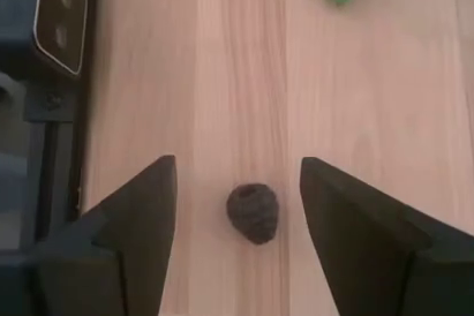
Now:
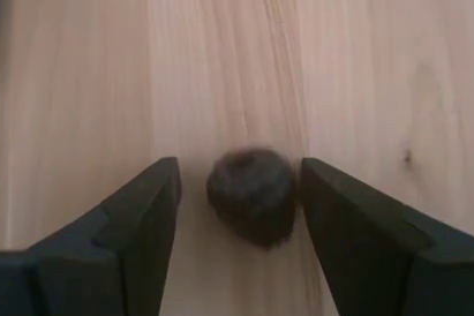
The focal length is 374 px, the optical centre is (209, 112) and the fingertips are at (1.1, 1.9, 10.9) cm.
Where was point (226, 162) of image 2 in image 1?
[238, 190]
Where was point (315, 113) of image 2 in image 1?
[294, 165]
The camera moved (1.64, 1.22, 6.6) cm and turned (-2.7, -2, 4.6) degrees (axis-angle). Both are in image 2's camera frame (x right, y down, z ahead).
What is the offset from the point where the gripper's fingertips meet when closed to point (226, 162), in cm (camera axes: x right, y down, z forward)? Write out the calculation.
In image 1: (238, 190)
Lens distortion: small
With the camera's turn undone = (238, 190) rotated by (2.7, 2, -4.6) degrees = (256, 169)
Parallax in x = 256 - 226 = 30 px
Pixels from centre = 256 - 209 = 47 px
Depth = (focal length × move right - pixels from centre × move ahead) / parallax = (374 × 1.64 - 47 × 6.6) / 30 = (613.36 - 310.2) / 30 = 303.16 / 30 = 10.1 cm
Right of the camera = (x - centre x) × depth / focal length = (226 - 209) × 10.1 / 374 = 0.5 cm
Down from the camera = (y - centre y) × depth / focal length = (162 - 112) × 10.1 / 374 = 1.4 cm
From the fingertips = (right, down, depth) - fingertips = (0.5, 1.4, 10.1) - (1.1, 1.9, 10.9) = (-0.6, -0.5, -0.8) cm
Would the fingertips close on that exact spot? yes
